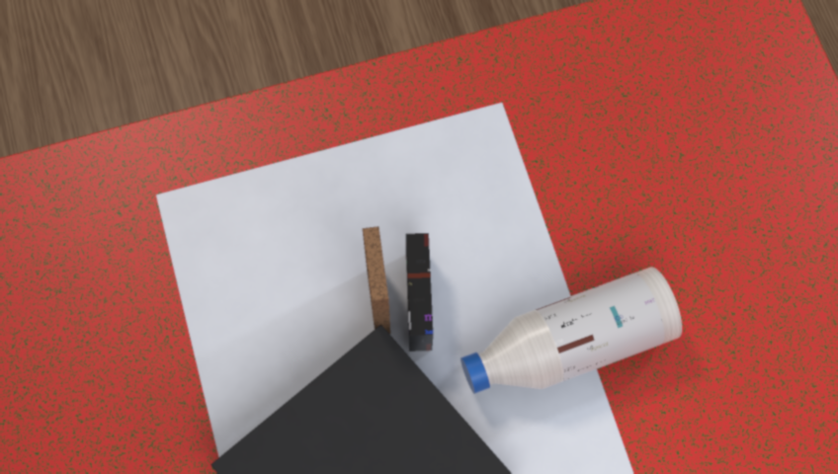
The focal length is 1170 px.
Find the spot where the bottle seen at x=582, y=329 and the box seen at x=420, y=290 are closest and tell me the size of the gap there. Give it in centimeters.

2.5 centimeters

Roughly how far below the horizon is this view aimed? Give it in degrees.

70°

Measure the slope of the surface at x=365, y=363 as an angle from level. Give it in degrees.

0°

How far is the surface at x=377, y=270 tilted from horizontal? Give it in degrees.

1°

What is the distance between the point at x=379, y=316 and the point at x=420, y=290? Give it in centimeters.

3.9 centimeters

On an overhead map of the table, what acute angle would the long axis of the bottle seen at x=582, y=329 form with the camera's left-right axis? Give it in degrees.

21°

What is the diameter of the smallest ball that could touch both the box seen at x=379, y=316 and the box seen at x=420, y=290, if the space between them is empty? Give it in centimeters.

1.5 centimeters

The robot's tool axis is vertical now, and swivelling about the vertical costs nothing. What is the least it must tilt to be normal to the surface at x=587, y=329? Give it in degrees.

9°

